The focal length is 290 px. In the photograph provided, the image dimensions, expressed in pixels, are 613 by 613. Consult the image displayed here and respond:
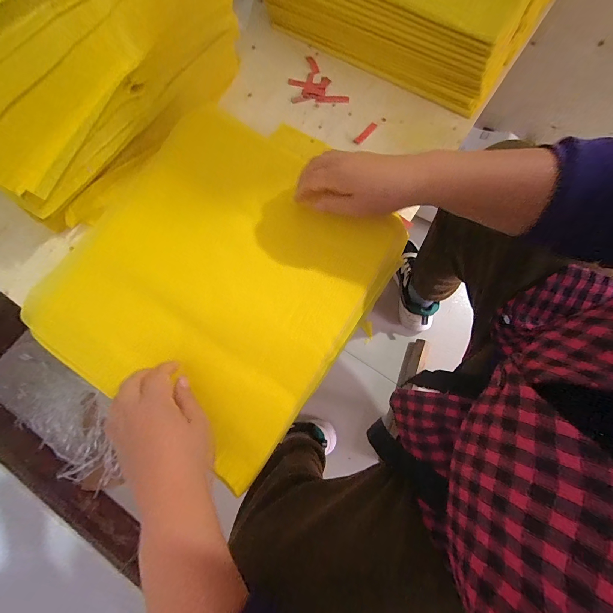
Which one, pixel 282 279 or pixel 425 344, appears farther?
pixel 425 344

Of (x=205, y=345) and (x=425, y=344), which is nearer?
(x=205, y=345)

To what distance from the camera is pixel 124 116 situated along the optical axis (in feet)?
1.168

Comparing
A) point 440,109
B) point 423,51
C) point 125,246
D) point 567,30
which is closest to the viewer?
point 125,246

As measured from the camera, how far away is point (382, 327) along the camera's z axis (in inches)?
30.70

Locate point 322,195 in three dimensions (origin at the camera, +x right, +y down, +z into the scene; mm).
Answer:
(17, -119, 311)

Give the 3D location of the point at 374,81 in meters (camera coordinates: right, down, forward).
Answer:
(0.108, -0.361, 0.465)

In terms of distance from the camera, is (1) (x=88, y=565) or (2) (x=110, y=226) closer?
(2) (x=110, y=226)

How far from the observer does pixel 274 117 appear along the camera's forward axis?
0.448 meters

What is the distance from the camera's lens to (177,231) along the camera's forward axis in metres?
0.363

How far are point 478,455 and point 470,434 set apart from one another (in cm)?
2.2

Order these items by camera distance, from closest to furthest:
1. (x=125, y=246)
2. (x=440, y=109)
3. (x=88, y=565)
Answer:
(x=125, y=246)
(x=440, y=109)
(x=88, y=565)

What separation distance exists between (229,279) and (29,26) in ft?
0.863

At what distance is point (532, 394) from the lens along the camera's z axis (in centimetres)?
18.1

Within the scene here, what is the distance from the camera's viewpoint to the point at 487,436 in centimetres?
20.5

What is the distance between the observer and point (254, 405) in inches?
11.97

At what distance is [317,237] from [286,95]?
0.889 ft

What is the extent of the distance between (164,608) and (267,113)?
1.839 ft

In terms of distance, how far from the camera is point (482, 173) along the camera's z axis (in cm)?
26.2

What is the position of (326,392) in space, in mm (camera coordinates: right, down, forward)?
(50, 223, 741)

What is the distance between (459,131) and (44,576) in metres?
0.959

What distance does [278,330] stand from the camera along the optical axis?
31.8cm

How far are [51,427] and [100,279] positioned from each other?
0.608 m
